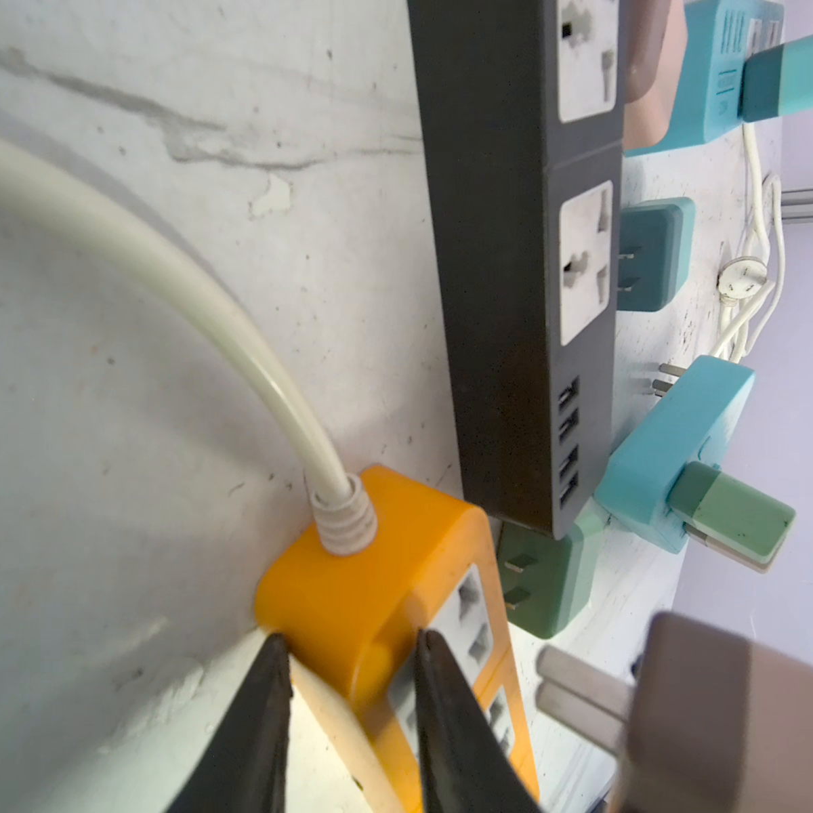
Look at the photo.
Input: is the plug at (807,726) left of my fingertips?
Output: No.
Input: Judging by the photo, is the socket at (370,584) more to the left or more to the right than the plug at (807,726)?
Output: left
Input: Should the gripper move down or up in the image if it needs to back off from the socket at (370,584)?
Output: down
